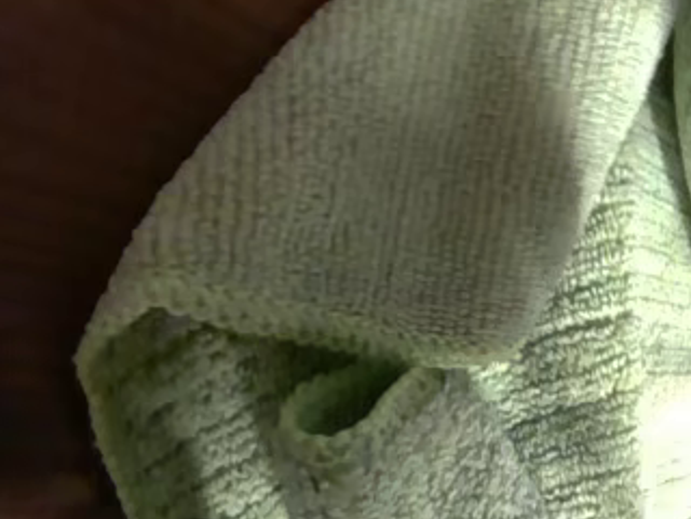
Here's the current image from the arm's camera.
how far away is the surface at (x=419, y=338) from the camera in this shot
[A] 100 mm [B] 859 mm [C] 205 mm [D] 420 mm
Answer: [A] 100 mm
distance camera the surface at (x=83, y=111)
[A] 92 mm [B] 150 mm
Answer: [A] 92 mm
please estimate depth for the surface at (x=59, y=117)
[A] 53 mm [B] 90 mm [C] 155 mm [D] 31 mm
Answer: [B] 90 mm
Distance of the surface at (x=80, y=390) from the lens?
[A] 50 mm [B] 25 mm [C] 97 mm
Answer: [C] 97 mm
